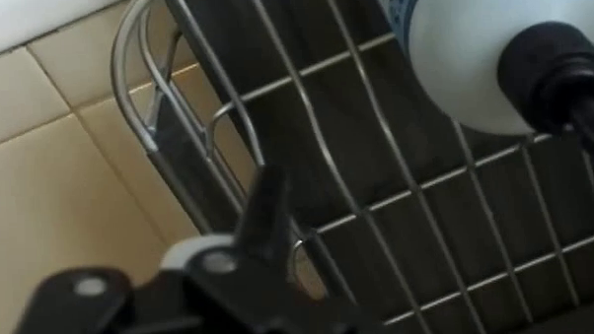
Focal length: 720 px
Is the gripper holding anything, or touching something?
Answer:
The gripper doesn't appear to be holding anything, and it's unclear whether it is touching the rack.
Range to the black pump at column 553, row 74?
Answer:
18.1 centimetres
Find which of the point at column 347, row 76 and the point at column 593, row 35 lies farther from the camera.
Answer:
The point at column 347, row 76
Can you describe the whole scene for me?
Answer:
A silvery wire rack or basket runs across the view, with a dark surface visible through its bars and beige tiles to the left. A rounded white container with a black top is at the upper right. Dark, blurry gripper parts fill the lower left.
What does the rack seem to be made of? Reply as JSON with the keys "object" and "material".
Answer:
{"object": "rack", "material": "metal wire"}
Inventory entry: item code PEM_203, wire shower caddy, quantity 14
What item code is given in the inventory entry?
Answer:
PEM_203
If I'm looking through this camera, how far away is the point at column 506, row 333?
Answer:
45.3 centimetres
